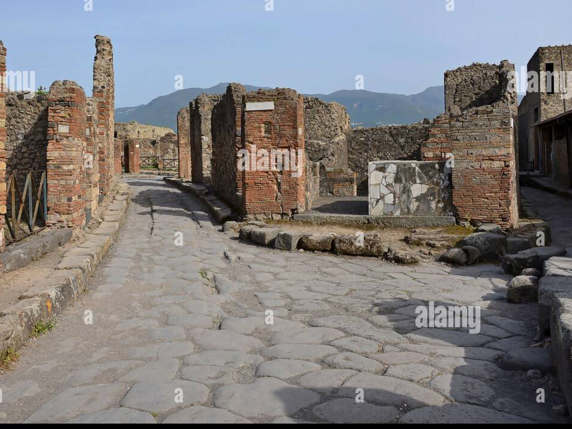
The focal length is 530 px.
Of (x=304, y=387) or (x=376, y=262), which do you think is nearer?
(x=304, y=387)

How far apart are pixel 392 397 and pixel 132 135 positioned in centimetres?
3183

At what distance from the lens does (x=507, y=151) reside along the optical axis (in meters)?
9.56

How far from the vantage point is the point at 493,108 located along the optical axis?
9.86m

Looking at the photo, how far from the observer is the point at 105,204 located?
1277cm

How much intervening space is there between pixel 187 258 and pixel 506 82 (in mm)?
14009

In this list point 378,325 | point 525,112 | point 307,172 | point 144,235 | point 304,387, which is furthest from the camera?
point 525,112

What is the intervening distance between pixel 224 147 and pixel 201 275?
7.14m

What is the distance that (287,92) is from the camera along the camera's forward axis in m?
10.7

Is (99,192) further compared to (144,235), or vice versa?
(99,192)

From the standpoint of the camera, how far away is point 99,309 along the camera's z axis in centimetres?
548

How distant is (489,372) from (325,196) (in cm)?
1255

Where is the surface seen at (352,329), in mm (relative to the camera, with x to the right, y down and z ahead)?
(578, 1008, 4723)

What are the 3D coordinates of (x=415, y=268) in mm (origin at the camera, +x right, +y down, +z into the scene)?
(1827, 757, 7597)

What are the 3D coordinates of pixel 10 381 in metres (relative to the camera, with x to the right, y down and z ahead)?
(-1.90, 1.15, 3.67)

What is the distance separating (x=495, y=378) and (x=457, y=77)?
19.1 meters

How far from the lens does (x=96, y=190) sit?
37.8ft

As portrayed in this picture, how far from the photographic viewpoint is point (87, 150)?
1077cm

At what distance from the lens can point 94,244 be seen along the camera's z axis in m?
7.68

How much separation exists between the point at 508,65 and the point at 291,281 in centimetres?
1452

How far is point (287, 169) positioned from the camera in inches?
422

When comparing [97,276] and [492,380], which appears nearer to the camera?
[492,380]

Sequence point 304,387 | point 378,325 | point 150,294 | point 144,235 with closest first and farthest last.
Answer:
point 304,387 < point 378,325 < point 150,294 < point 144,235
